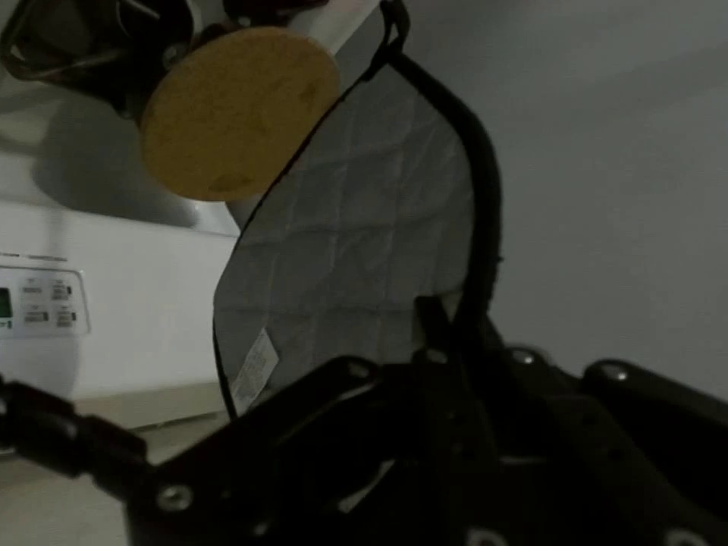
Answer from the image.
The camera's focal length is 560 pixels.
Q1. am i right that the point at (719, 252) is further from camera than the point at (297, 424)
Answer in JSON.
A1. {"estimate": true}

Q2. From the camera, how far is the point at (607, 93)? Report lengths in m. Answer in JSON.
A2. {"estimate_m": 0.498}

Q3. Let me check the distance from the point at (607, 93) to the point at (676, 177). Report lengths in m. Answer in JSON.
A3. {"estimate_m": 0.097}

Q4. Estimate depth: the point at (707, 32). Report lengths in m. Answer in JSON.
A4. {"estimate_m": 0.460}

